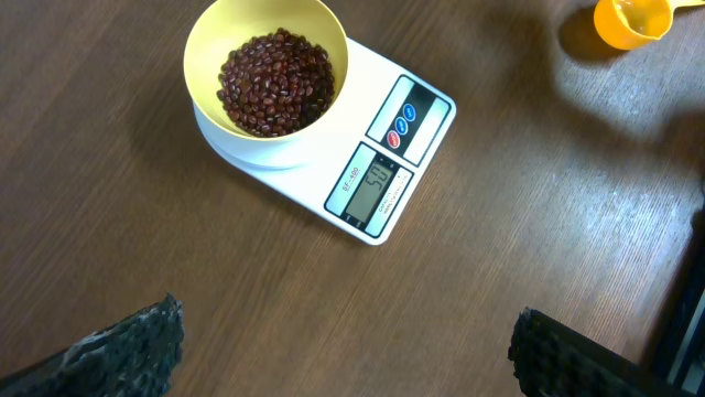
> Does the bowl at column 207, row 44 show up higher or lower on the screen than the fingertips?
higher
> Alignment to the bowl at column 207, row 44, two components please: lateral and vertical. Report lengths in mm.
111 mm left and 59 mm up
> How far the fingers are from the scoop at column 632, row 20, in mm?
around 433 mm
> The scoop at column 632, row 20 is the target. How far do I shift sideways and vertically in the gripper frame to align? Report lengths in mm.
277 mm right and 77 mm up
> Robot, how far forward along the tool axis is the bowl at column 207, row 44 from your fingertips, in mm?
around 226 mm
